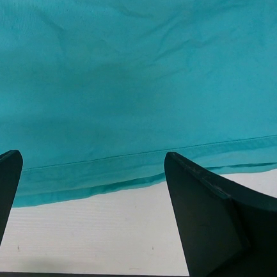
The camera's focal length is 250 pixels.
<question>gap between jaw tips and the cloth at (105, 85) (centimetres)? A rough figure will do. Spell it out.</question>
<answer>eleven centimetres</answer>
